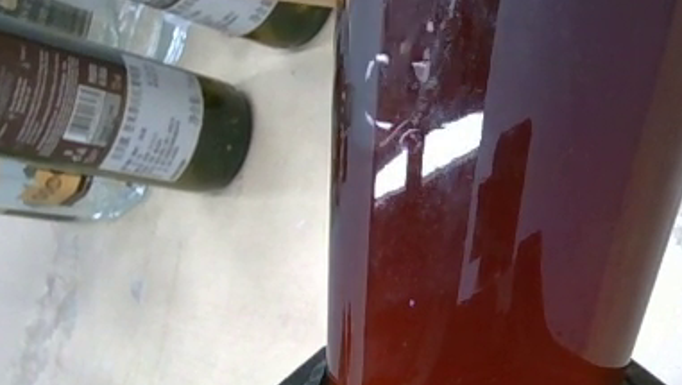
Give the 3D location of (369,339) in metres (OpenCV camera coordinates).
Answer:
(0.004, 0.020, 0.108)

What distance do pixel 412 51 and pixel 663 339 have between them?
211 mm

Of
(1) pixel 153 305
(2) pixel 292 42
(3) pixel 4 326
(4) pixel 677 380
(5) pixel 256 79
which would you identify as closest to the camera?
(4) pixel 677 380

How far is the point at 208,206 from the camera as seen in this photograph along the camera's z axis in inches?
20.84

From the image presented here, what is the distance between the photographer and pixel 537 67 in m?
0.09

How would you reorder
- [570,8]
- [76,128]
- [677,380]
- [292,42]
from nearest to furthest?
[570,8]
[677,380]
[76,128]
[292,42]

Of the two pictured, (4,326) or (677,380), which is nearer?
(677,380)

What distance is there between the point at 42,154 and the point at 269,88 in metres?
0.13

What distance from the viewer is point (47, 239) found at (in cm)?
73.4

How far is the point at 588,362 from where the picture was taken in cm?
10.6

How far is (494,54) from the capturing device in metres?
0.09

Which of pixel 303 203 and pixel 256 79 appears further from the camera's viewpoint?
pixel 256 79

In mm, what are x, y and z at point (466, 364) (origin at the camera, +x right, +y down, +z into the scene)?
(17, 23, 104)

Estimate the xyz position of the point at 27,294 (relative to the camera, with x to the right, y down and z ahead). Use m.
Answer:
(-0.270, 0.089, 0.745)

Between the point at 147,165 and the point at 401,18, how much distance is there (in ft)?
1.29

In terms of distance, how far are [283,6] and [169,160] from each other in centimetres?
11.2

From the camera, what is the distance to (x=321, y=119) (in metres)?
0.45

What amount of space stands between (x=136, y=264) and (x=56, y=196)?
7.1 cm

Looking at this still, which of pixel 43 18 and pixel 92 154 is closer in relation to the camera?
pixel 92 154

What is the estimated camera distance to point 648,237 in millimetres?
102

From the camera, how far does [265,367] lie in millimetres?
452

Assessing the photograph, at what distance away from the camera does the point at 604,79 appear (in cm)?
9.2

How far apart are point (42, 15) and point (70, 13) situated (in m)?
0.02
